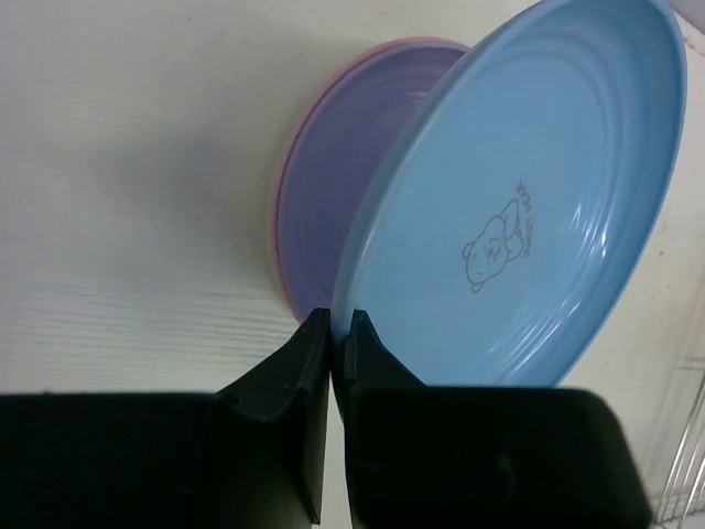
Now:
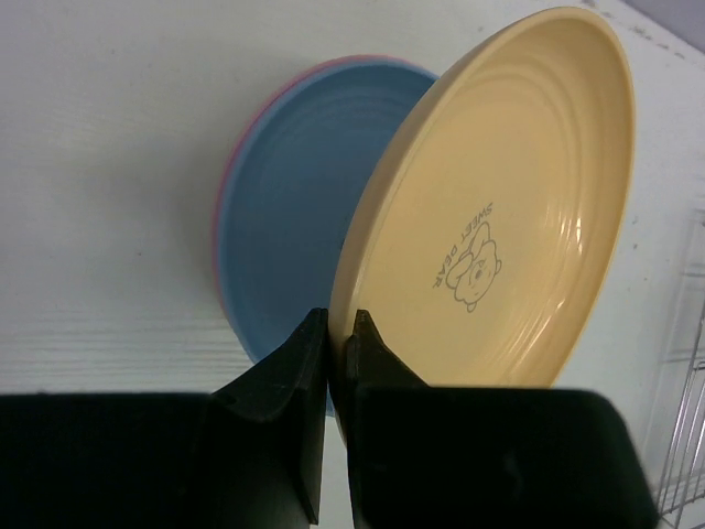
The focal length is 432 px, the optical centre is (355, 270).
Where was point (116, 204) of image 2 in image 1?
[180, 167]
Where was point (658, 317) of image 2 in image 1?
[676, 327]
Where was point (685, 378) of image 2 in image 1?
[698, 390]
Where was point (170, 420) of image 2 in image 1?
on the gripper
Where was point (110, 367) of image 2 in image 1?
[161, 327]
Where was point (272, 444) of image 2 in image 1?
on the gripper
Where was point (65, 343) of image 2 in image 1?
[121, 299]
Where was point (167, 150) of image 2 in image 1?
[233, 118]
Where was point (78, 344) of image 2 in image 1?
[133, 302]
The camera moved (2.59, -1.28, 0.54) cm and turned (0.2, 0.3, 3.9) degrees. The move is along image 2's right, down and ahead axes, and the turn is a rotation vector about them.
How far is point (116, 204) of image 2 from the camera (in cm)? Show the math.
Match in image 1: (180, 167)
Lens distortion: small
Corrected for the turn = (180, 167) rotated by (-0.2, -0.3, -3.9) degrees = (171, 181)
Parallax in x = 171 - 116 = 55 px
Pixels from centre = 171 - 355 = -184 px
Depth = (focal length · move right - pixels from centre · move ahead) / parallax = (432 · 2.59 - (-184) · 0.54) / 55 = (1118.88 - (-99.36)) / 55 = 1218.24 / 55 = 22.1 cm
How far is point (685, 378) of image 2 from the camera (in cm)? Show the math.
Match in image 1: (698, 390)
Lens distortion: small
Corrected for the turn = (698, 390) rotated by (-0.2, -0.3, -3.9) degrees = (702, 368)
Parallax in x = 702 - 685 = 17 px
Pixels from centre = 702 - 355 = 347 px
Depth = (focal length · move right - pixels from centre · move ahead) / parallax = (432 · 2.59 - 347 · 0.54) / 17 = (1118.88 - 187.38) / 17 = 931.5 / 17 = 54.8 cm
